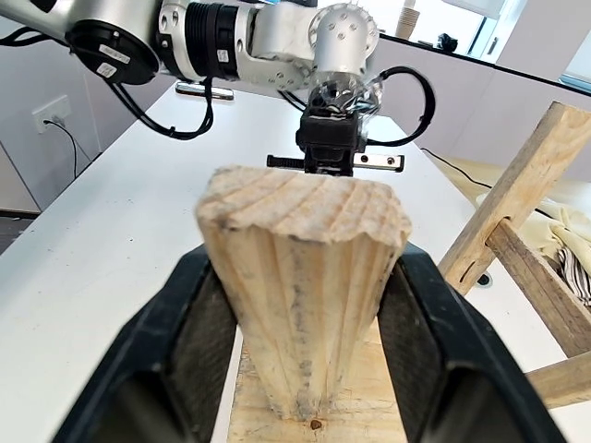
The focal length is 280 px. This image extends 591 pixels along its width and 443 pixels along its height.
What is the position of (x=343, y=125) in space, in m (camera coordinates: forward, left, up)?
(0.229, -0.035, 0.088)

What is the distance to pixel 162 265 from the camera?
310 mm

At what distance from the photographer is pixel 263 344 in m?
0.089

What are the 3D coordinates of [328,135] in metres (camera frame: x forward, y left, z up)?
(0.231, -0.023, 0.081)

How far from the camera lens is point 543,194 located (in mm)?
186

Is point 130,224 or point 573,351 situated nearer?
point 573,351

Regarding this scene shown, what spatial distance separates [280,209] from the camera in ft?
0.213

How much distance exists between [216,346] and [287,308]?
2.0 cm

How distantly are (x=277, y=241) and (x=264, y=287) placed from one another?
0.016m

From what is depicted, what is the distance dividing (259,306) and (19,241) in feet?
1.217

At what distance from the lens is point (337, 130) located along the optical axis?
0.753ft

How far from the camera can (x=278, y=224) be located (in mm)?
60

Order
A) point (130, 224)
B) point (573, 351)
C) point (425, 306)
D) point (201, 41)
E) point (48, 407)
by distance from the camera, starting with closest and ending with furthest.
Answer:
point (425, 306) → point (573, 351) → point (48, 407) → point (201, 41) → point (130, 224)

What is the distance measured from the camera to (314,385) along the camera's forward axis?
110mm

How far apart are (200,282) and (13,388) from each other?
252 mm

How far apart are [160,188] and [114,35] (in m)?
0.210

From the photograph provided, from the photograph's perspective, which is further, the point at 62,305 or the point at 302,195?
the point at 62,305

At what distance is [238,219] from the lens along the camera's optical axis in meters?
0.060

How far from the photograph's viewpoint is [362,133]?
0.822ft

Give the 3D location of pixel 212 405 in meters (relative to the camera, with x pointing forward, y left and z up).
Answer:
(0.070, 0.022, -0.043)

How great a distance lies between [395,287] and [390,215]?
19mm

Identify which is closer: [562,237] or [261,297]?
[261,297]

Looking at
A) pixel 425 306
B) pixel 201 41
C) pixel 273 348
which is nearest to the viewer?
pixel 425 306
